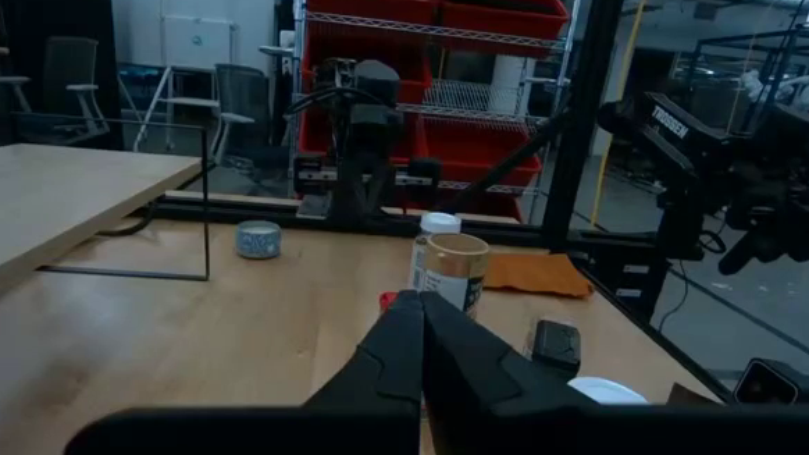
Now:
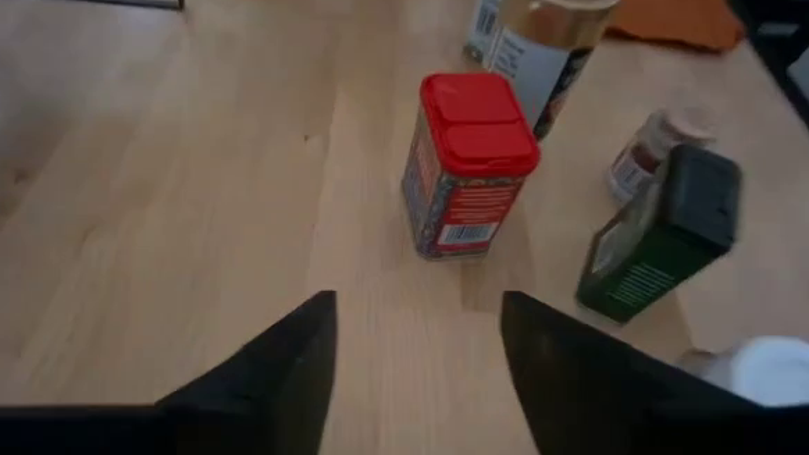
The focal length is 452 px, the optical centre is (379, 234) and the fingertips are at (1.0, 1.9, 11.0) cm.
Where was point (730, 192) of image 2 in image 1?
[572, 340]
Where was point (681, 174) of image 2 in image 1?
[543, 333]
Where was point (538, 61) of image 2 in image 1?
[450, 286]
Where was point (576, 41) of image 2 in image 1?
[469, 272]
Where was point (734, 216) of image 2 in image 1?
[578, 351]
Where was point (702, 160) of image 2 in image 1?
[553, 326]
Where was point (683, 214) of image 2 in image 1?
[545, 350]
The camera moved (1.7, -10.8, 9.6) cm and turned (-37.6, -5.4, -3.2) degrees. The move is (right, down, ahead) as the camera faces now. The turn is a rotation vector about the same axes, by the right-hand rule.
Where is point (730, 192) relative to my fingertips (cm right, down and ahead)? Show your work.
Match in image 1: (572, 340)
Lens distortion: small
Corrected for the turn = (572, 340) rotated by (37.6, 5.4, 3.2) degrees = (642, 41)
Disparity in y = 41 − 192 = -151 px
Pixels from centre = 41 − 234 = -193 px
Depth = (focal length × move down − pixels from centre × move ahead) ÷ disparity = (452 × (-10.8) − (-193) × 9.6) ÷ (-151) = (-4881.6 − (-1852.8)) ÷ (-151) = -3028.8 ÷ (-151) = 20.1 cm
Right of the camera ≈ 15.8 cm
Down from the camera ≈ -1.9 cm
From the fingertips = (right, down, depth) − fingertips = (15.8, -1.9, 20.1) − (1.0, 1.9, 11.0) = (14.8, -3.8, 9.1) cm
Between the fingers? no
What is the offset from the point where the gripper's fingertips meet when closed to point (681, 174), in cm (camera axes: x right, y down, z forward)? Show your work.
Match in image 1: (543, 333)
Lens distortion: small
Corrected for the turn = (543, 333) rotated by (37.6, 5.4, 3.2) degrees = (611, 31)
Disparity in y = 31 − 174 = -143 px
Pixels from centre = 31 − 234 = -203 px
Depth = (focal length × move down − pixels from centre × move ahead) ÷ disparity = (452 × (-10.8) − (-203) × 9.6) ÷ (-143) = (-4881.6 − (-1948.8)) ÷ (-143) = -2932.8 ÷ (-143) = 20.5 cm
Right of the camera ≈ 13.9 cm
Down from the camera ≈ -2.8 cm
From the fingertips = (right, down, depth) − fingertips = (13.9, -2.8, 20.5) − (1.0, 1.9, 11.0) = (12.9, -4.7, 9.5) cm
Between the fingers? no
